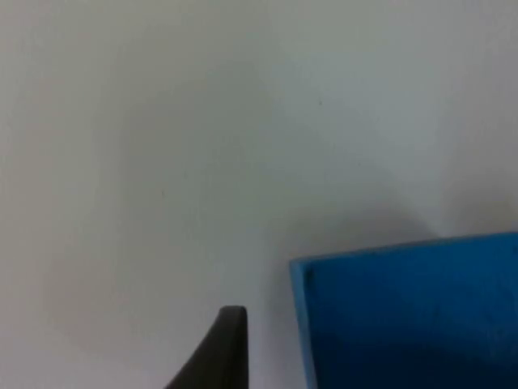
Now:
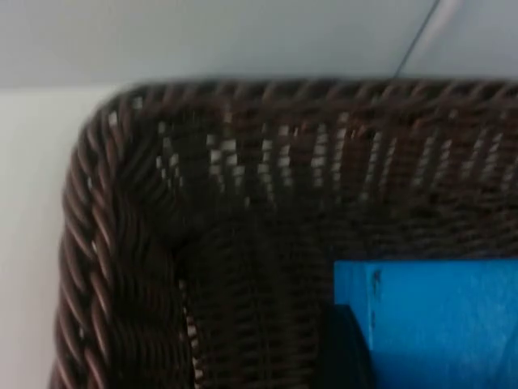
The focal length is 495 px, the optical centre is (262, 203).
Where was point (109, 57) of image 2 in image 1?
out of view
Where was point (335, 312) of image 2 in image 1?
on the gripper
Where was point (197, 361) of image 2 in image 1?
out of view
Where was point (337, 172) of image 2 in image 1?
out of view
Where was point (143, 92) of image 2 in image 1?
out of view
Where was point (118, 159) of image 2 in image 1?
out of view
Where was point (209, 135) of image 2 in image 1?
out of view
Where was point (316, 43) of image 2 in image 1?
out of view
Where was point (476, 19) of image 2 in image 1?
out of view
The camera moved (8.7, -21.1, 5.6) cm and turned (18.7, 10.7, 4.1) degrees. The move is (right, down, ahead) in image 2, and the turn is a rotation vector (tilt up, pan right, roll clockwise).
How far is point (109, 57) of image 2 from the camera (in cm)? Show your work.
Same point in image 1: out of view, so can't triangulate
Depth: about 24.3 cm
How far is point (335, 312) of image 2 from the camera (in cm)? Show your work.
Same point in image 1: it moves with the camera, so can't triangulate
Depth: about 11.0 cm
